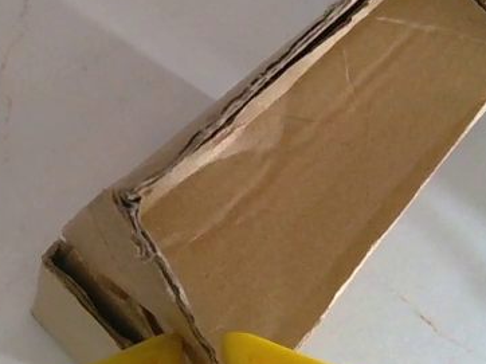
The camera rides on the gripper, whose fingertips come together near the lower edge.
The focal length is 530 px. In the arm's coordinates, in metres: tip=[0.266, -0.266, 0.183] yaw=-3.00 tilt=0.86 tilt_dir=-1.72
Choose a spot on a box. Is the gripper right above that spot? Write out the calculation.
Box: at (316, 165)
Spot straight below the gripper: (204, 361)
Offset right in the image: about 0.029 m
Offset up in the image: about 0.041 m
Image right, in the arm's axes = (cos(yaw), sin(yaw)) = (cos(-3.00), sin(-3.00)) = (-0.990, -0.141)
Image up, in the arm's axes = (-sin(yaw), cos(yaw)) = (0.141, -0.990)
Move = offset right * image right + offset up * image up = 0.029 * (-0.990, -0.141) + 0.041 * (0.141, -0.990) = (-0.023, -0.045) m
Target = tip + move = (0.266, -0.266) + (-0.023, -0.045) = (0.243, -0.311) m
Distance to move = sqrt((-0.023)^2 + (-0.045)^2) = 0.051 m
Lined up (within 0.02 m)? 0.051 >= 0.02, so no
